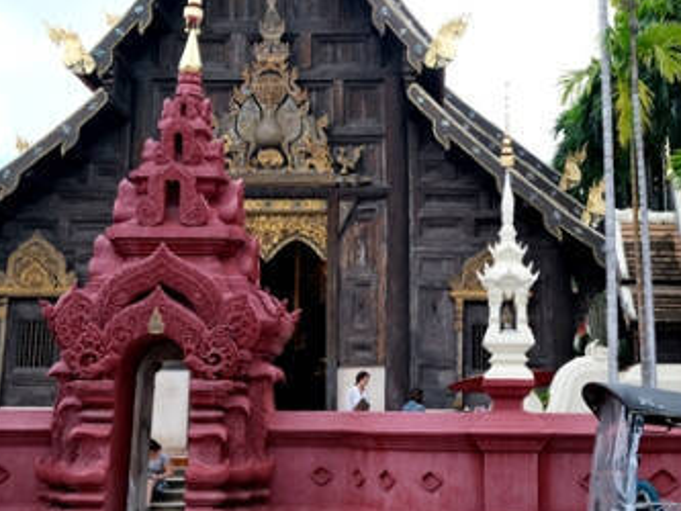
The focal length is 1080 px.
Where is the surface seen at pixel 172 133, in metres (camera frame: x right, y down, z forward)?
(-1.71, -1.26, 11.37)

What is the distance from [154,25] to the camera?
55.3ft

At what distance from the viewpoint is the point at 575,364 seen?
14.9m

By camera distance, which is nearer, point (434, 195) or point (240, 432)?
point (240, 432)

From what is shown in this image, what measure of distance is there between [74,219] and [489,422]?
8.87 m

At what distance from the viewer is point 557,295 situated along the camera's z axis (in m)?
15.3

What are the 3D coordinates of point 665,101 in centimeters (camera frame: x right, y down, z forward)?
(938, -446, 3032)

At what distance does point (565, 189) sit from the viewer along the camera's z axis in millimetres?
16235

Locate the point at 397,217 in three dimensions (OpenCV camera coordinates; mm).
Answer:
(842, -554, 15817)

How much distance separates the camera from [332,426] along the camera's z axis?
1096 centimetres

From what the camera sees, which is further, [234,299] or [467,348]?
[467,348]

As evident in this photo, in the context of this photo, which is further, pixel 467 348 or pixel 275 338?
pixel 467 348

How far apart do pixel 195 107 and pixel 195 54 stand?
2.80ft

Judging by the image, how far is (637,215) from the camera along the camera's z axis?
15887 mm

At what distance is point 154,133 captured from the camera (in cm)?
1665

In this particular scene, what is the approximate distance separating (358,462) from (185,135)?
12.4ft

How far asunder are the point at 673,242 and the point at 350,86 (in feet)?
20.6

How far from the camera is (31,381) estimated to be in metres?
16.3

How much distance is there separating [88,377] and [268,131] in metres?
6.41

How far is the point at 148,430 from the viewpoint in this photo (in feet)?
39.9

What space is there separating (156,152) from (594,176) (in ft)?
84.4
